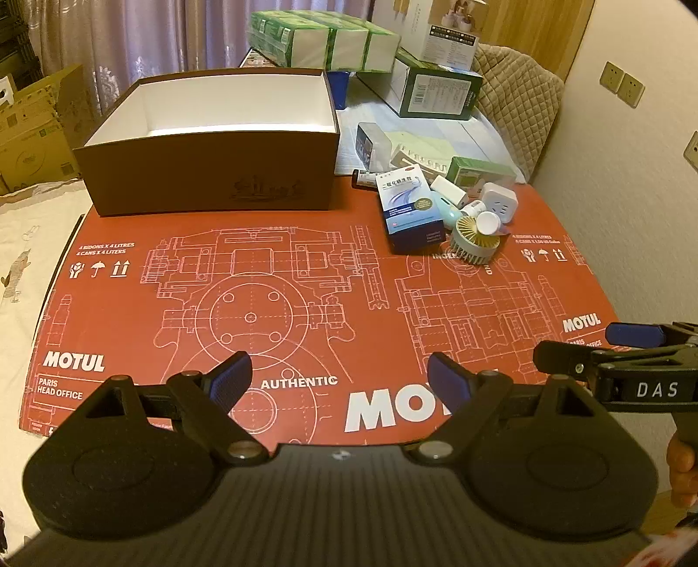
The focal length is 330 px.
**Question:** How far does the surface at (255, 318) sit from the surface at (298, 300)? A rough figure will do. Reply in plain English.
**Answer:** The vector from the surface at (298, 300) to the surface at (255, 318) has a length of 48 mm.

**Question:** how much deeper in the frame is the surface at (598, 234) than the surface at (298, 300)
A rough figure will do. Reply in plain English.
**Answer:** The difference in camera distance, the surface at (598, 234) minus the surface at (298, 300), is 470 mm.

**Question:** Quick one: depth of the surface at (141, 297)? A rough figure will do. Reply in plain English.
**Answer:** The surface at (141, 297) sits 308 mm from the camera.

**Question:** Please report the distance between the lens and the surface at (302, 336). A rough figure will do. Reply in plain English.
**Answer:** Along the camera's viewing axis, the surface at (302, 336) is 310 mm out.

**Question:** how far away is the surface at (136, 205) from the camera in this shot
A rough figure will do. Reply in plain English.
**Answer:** Relative to the camera, the surface at (136, 205) sits at a depth of 371 mm.

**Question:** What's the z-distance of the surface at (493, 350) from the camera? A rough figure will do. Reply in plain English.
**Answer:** From the viewpoint of this photo, the surface at (493, 350) is 324 mm away.

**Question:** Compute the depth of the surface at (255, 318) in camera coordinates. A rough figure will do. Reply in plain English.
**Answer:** The range from the camera to the surface at (255, 318) is 315 mm.

